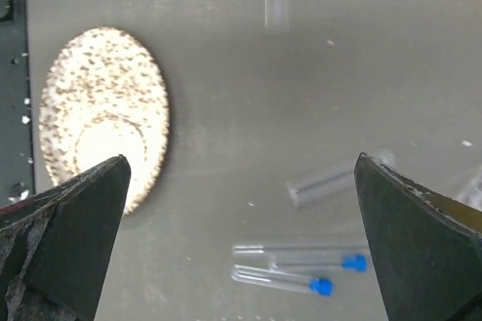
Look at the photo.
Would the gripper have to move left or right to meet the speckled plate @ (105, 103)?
Left, as far as I can tell.
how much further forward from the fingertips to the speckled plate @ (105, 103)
Approximately 15.0cm.
